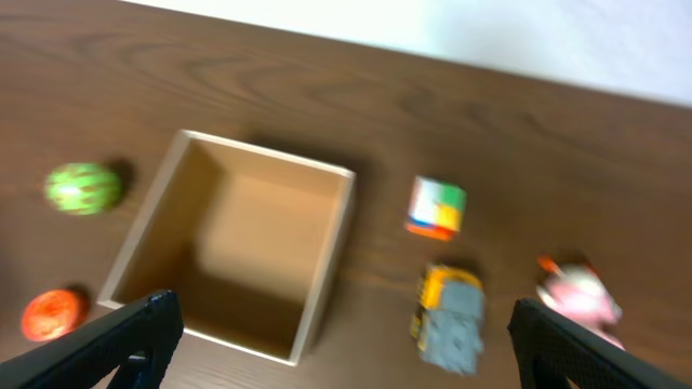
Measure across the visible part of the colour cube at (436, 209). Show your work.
True size ≈ 5.6 cm
Edges: (411, 203), (462, 215)
Size in pixels = √((462 - 411)² + (215 - 203)²) = 52 px
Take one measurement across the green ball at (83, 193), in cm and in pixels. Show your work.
True size ≈ 6.1 cm
Edges: (83, 163), (83, 214)
Size in pixels = 214 - 163 = 51 px
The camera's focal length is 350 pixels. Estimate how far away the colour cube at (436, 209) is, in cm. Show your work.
Depth = focal length · true size / size in pixels = 350 · 5.6 / 52 = 37.7 cm
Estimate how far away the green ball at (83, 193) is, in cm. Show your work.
Depth = focal length · true size / size in pixels = 350 · 6.1 / 51 = 41.9 cm
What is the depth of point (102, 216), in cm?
45.2
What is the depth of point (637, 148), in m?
0.456
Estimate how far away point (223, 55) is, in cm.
53.4
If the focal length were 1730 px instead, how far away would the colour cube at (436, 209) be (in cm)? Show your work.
Depth = focal length · true size / size in pixels = 1730 · 5.6 / 52 = 186.3 cm
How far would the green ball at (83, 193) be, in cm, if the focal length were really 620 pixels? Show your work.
Depth = focal length · true size / size in pixels = 620 · 6.1 / 51 = 74.2 cm
